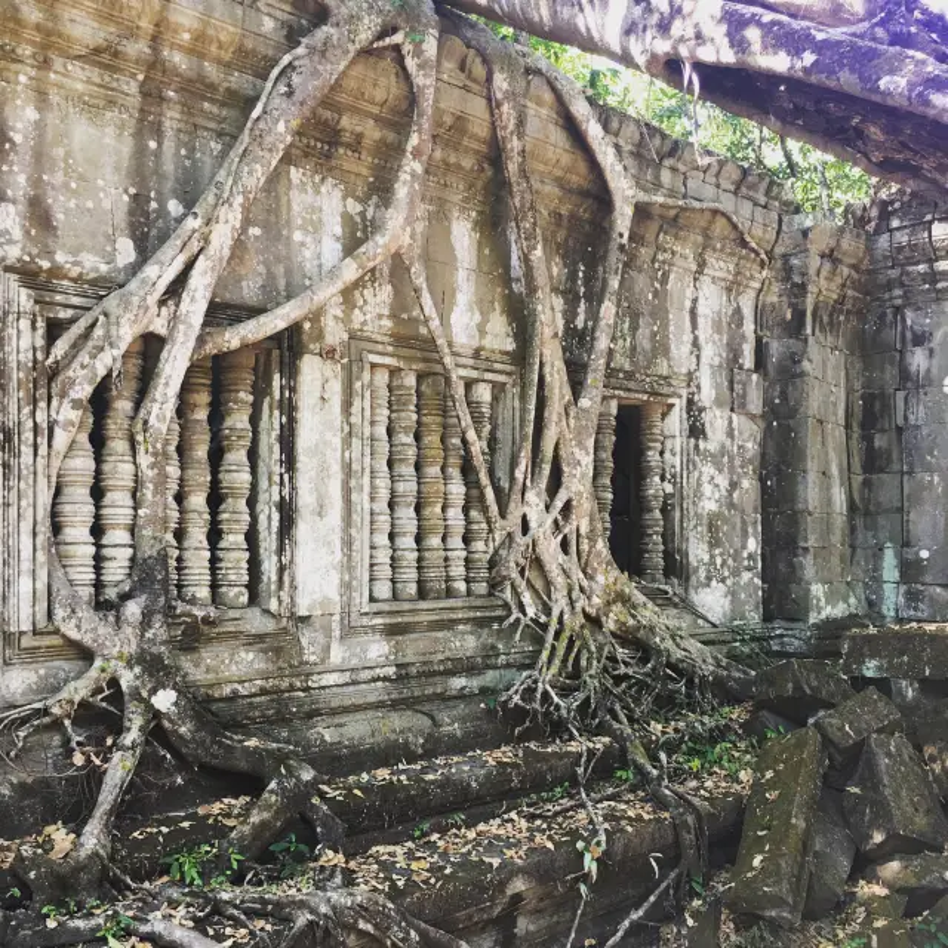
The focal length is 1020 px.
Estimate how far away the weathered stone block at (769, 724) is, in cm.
540.6
